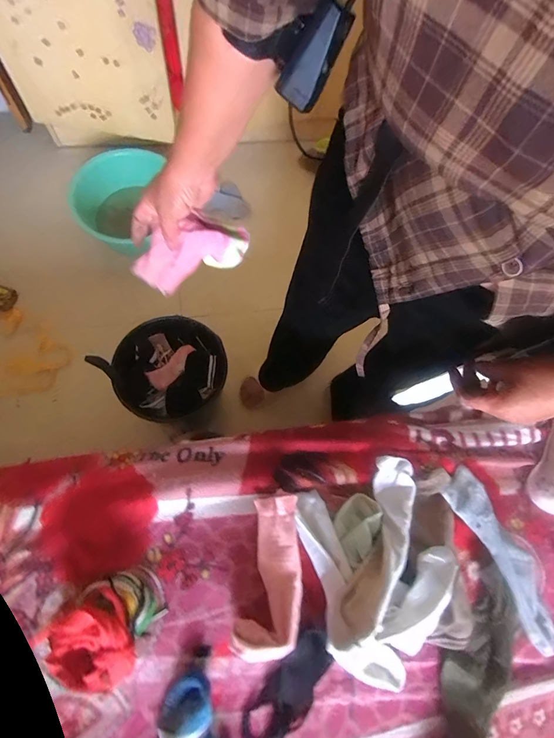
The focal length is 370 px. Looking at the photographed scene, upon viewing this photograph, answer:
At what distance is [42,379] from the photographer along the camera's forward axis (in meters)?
1.08

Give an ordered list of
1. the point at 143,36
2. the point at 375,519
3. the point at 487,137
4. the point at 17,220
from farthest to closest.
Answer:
the point at 17,220 → the point at 143,36 → the point at 375,519 → the point at 487,137

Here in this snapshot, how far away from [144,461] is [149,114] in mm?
1083

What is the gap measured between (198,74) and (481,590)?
701mm

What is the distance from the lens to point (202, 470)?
55.5 cm

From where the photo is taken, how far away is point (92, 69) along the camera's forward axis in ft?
3.32

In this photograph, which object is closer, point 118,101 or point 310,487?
point 310,487

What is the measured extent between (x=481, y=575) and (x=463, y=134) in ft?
1.88

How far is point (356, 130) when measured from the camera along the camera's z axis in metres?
0.30

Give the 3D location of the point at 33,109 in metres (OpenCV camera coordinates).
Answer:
(-0.745, -0.793, 1.143)

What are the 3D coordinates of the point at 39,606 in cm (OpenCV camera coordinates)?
(-29.5, 29.4, 46.3)

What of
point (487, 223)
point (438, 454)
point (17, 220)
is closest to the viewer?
point (487, 223)

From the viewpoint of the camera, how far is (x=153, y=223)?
0.47 m

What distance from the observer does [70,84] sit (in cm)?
104.8

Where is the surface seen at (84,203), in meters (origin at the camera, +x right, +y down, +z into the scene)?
(-0.589, -0.506, 1.145)

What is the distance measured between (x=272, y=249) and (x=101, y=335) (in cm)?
60.5

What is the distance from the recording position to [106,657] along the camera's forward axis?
40.9 centimetres

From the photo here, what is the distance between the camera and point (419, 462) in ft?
1.91

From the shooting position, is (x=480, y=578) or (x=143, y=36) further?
(x=143, y=36)

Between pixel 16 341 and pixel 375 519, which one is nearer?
pixel 375 519

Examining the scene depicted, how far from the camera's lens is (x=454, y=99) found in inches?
5.83

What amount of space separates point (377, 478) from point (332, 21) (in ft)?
1.67

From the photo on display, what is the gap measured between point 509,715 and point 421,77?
711mm
